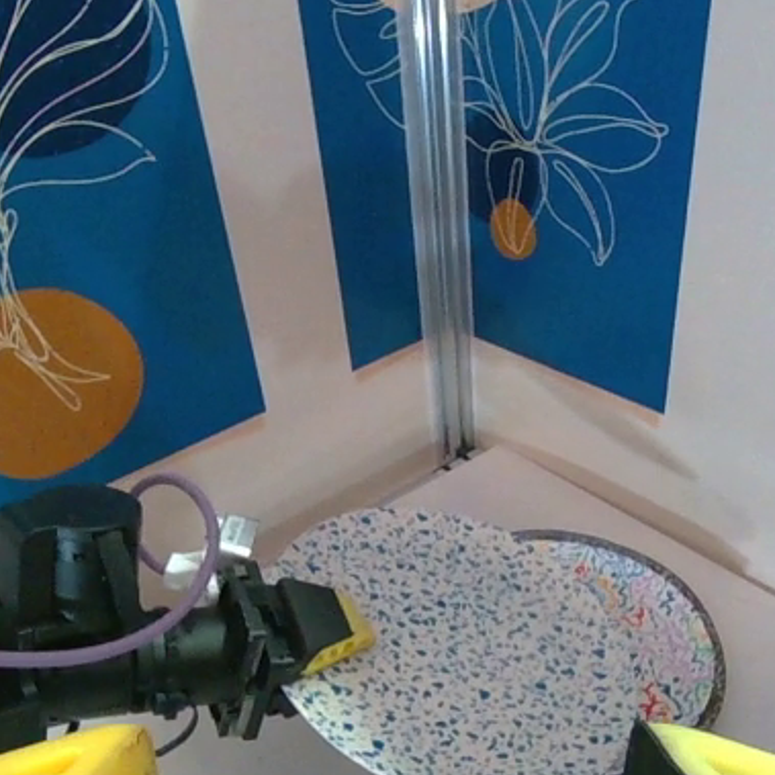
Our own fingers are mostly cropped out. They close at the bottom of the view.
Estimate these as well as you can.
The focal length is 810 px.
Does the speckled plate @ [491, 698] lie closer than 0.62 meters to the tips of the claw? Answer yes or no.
yes
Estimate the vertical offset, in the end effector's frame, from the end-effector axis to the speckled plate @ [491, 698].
down: 0.267 meters
